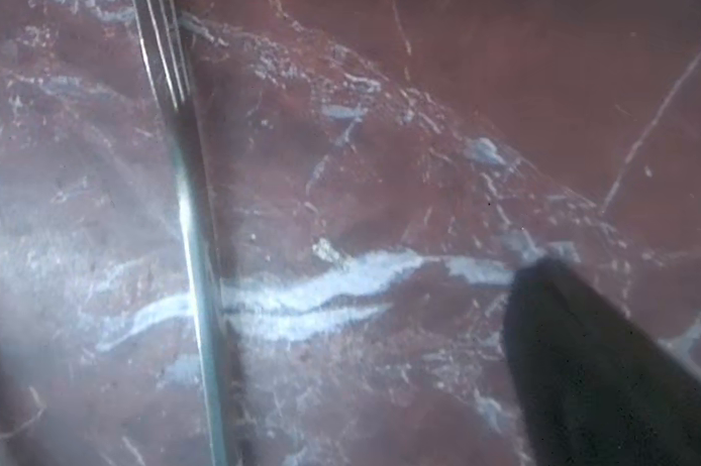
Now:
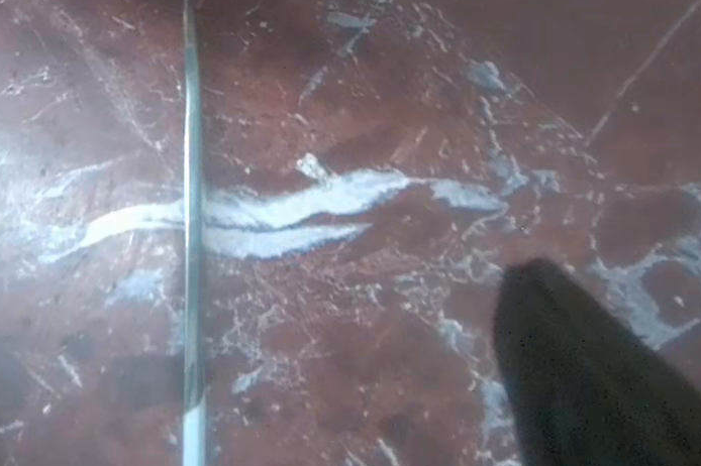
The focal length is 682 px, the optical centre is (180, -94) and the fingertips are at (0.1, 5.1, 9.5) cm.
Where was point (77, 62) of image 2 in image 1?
[109, 169]
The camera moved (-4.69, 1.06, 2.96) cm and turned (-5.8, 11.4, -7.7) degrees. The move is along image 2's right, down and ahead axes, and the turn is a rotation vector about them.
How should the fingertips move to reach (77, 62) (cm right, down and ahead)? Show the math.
Match in image 1: (109, 169)
Lens distortion: small
Corrected for the turn = (109, 169) rotated by (5.8, -11.4, 7.7) degrees = (-59, 81)
Shift in x = -59 - 77 = -136 px
Pixels from centre = -59 - 180 = -239 px
Depth = (focal length * move right - pixels from centre * move ahead) / shift = (682 * (-4.69) - (-239) * 2.96) / (-136) = (-3198.58 - (-707.44)) / (-136) = -2491.14 / (-136) = 18.3 cm
Right of the camera ≈ -2.8 cm
Down from the camera ≈ 3.9 cm
From the fingertips = (right, down, depth) - fingertips = (-2.8, 3.9, 18.3) - (0.1, 5.1, 9.5) = (-2.9, -1.2, 8.8) cm
Between the fingers? no
